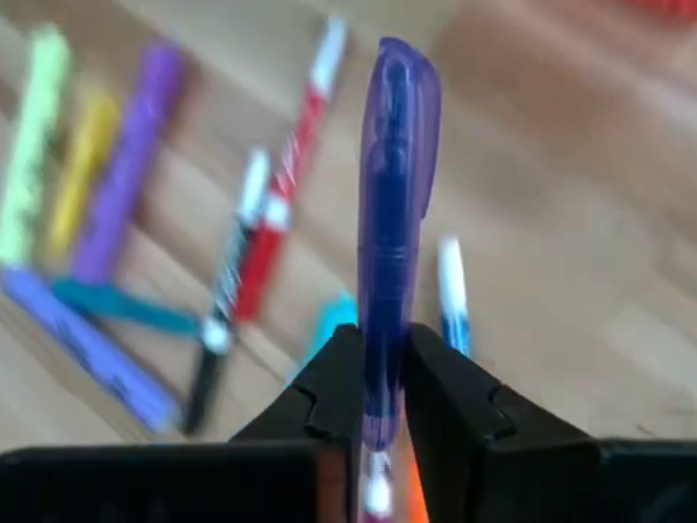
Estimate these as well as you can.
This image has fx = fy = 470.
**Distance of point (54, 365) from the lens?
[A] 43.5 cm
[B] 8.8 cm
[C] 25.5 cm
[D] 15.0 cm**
[C] 25.5 cm

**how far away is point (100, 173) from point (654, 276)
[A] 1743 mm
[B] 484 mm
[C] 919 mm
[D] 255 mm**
[D] 255 mm

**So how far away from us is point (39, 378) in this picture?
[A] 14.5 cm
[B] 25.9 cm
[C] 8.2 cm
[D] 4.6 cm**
[B] 25.9 cm

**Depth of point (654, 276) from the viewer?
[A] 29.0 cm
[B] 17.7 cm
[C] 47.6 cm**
[B] 17.7 cm

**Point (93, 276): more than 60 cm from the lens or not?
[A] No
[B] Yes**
[A] No

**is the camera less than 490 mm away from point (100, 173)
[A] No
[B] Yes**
[B] Yes

